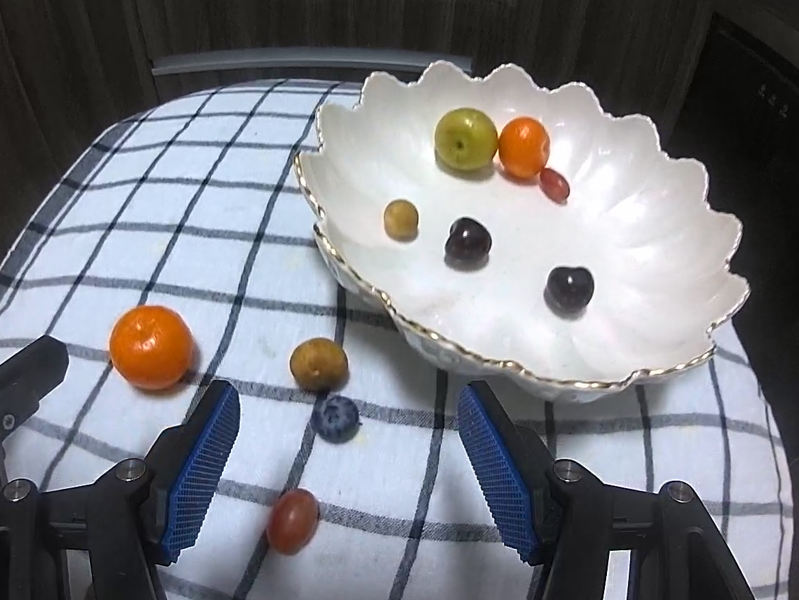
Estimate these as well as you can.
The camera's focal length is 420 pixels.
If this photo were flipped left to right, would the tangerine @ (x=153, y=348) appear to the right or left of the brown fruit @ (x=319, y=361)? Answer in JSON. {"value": "right"}
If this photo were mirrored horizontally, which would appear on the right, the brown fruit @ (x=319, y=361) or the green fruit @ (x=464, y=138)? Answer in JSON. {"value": "the brown fruit"}
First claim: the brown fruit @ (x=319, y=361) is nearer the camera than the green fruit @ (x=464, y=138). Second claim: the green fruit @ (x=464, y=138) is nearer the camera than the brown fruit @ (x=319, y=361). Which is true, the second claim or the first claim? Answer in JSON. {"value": "the first claim"}
